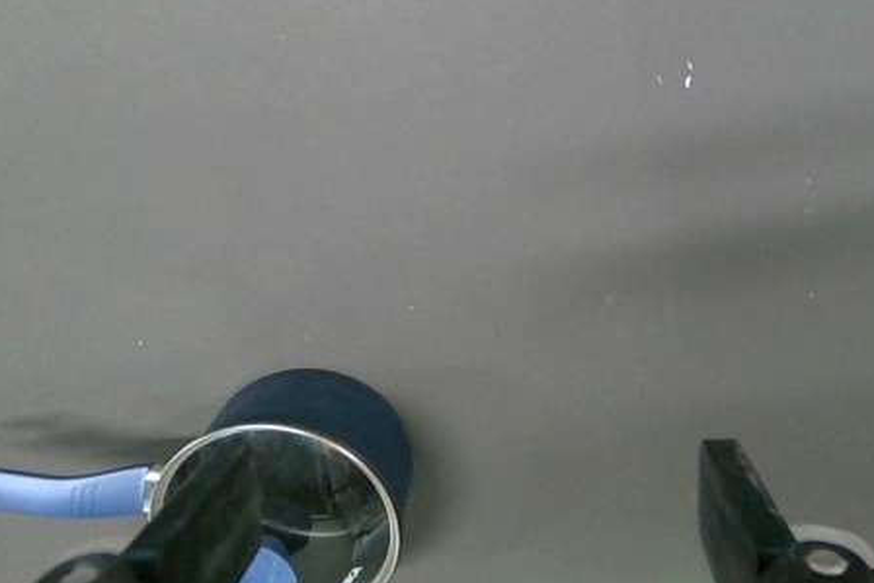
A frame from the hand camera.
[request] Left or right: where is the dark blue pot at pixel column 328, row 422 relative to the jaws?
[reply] Left
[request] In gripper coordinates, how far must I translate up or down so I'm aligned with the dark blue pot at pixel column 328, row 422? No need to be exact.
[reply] 120 mm down
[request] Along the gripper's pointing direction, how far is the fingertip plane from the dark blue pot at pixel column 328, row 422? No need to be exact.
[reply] Roughly 350 mm
